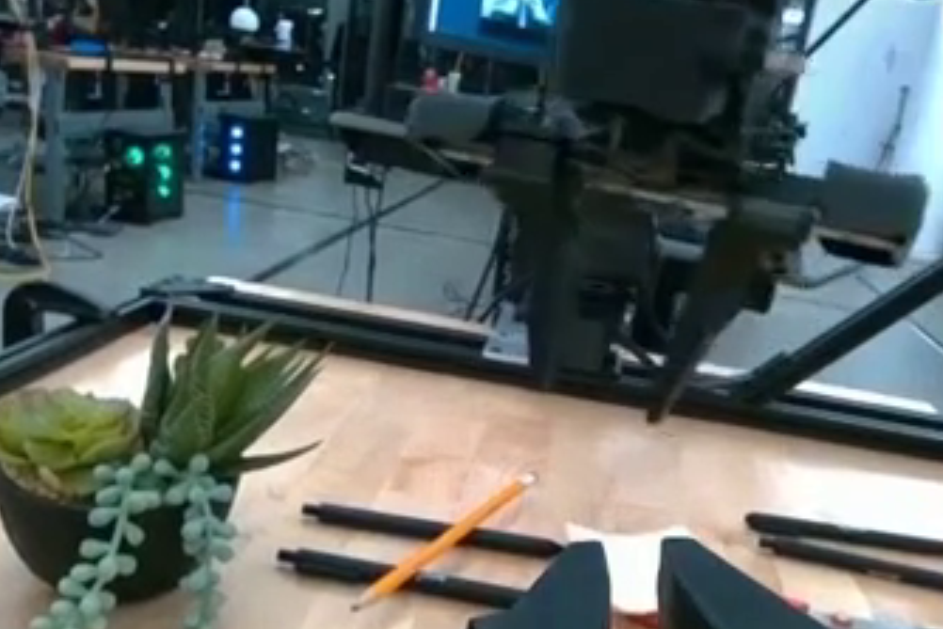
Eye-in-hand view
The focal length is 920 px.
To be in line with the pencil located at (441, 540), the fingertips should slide 6.2 centimetres to the left.
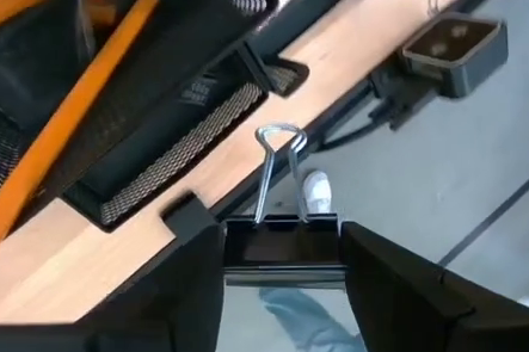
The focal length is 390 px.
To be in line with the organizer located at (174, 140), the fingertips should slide 4.8 centimetres to the left.
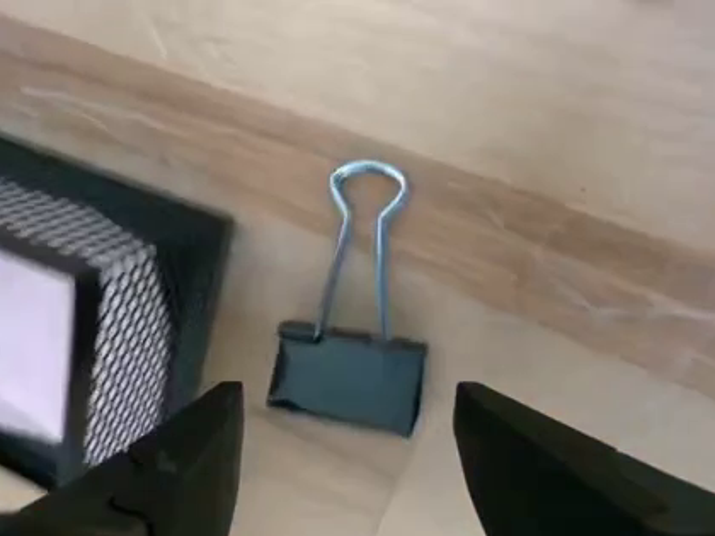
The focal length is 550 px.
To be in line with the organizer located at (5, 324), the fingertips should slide 8.4 centimetres to the left.
